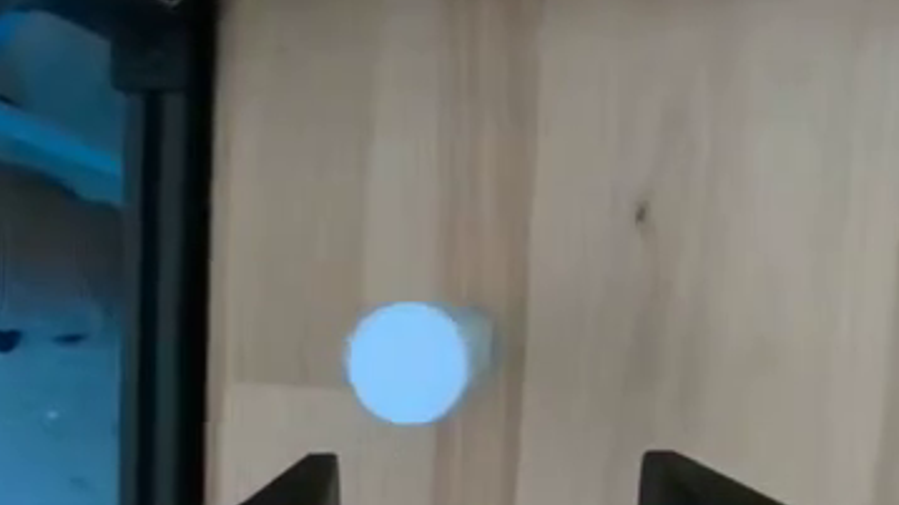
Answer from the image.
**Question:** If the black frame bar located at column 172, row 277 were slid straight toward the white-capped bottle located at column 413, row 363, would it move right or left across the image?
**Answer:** right

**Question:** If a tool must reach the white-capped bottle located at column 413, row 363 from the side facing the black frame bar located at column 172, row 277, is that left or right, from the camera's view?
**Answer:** left

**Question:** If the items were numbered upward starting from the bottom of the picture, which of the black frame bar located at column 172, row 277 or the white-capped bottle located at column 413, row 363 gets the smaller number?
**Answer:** the white-capped bottle

